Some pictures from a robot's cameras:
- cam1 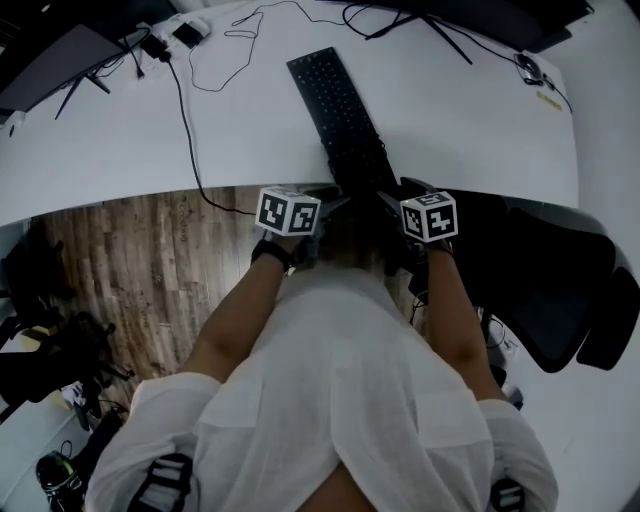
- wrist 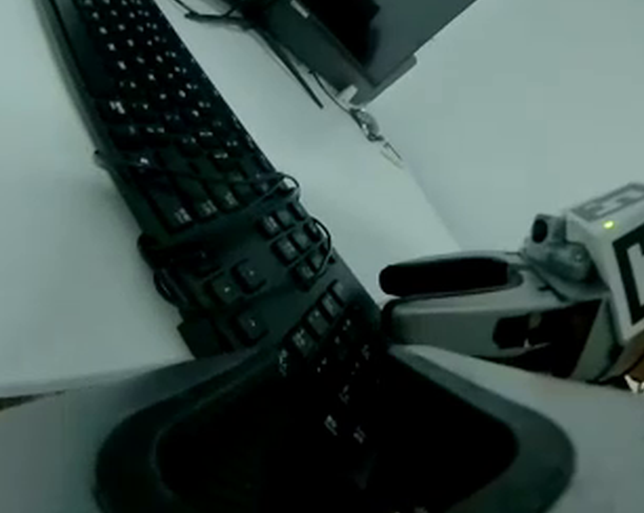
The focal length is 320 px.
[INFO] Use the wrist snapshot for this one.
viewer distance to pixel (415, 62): 786mm
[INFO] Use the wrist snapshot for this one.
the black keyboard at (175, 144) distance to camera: 177mm
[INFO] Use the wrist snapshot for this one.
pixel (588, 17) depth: 645mm
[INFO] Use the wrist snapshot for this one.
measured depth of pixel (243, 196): 200mm
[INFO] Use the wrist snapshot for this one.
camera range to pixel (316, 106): 587mm
